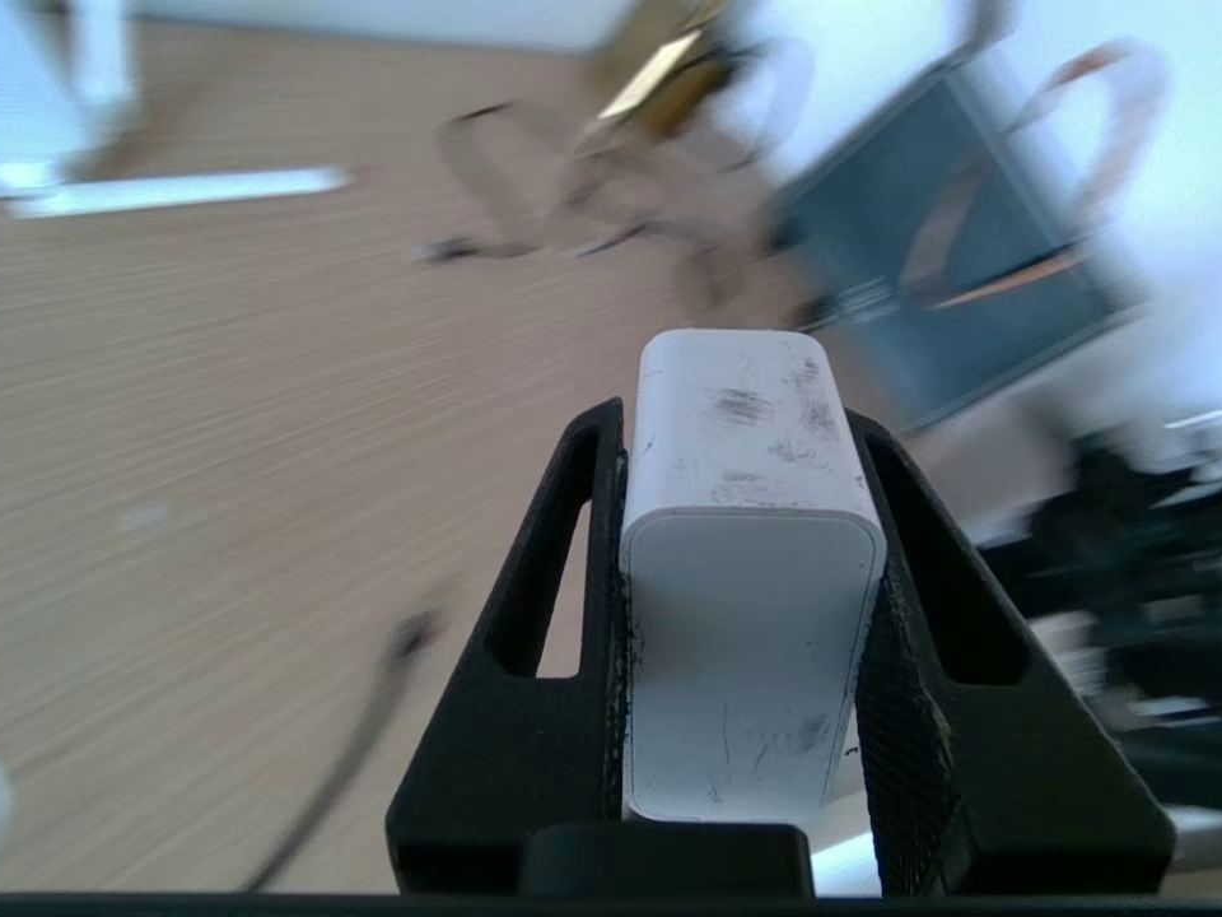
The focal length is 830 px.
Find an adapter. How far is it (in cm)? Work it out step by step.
Position in the image: (749, 562)
Endpoints: (624, 573), (880, 581)
Size in pixels = sqrt((880 - 624)**2 + (581 - 573)**2) = 256 px
True size ~ 2.9 cm
Depth = focal length * true size / size in pixels = 830 * 2.9 / 256 = 9.4 cm
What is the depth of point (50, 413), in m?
0.389
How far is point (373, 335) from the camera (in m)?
0.546
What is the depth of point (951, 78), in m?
0.824
